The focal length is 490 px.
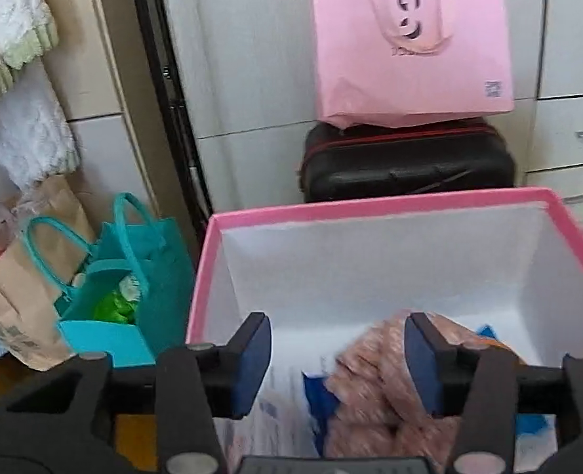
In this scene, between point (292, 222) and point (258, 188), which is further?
point (258, 188)

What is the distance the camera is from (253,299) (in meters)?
0.31

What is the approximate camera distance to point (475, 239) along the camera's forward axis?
0.28 m

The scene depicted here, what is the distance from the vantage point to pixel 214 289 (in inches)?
10.03

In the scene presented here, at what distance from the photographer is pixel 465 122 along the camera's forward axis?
796 millimetres

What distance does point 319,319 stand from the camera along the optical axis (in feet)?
1.07

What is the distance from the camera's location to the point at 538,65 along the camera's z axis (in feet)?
2.80

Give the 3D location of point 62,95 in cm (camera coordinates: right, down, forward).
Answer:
(-50.4, -29.8, 95.3)

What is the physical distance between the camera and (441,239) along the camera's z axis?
0.28m

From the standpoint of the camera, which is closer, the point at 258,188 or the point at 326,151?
the point at 326,151

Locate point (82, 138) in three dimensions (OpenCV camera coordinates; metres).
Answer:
(-0.476, -0.216, 1.021)

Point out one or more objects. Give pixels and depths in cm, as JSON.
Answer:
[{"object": "pink box", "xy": [380, 205], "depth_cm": 27.1}, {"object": "blurred white packet", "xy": [285, 422], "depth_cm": 27.0}, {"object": "black suitcase", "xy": [406, 163], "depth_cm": 74.5}, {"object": "pink tote bag", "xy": [410, 48], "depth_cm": 70.5}, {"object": "pink floral cloth", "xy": [374, 383], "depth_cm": 23.5}, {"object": "teal bag", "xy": [118, 291], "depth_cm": 90.2}]

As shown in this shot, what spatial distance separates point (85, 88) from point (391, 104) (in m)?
0.65

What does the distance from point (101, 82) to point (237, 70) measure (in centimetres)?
32.0

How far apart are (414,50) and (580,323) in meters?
0.58

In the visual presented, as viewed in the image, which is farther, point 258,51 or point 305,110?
point 305,110

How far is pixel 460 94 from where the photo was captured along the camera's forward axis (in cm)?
71.9

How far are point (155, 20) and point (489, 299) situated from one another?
533 mm
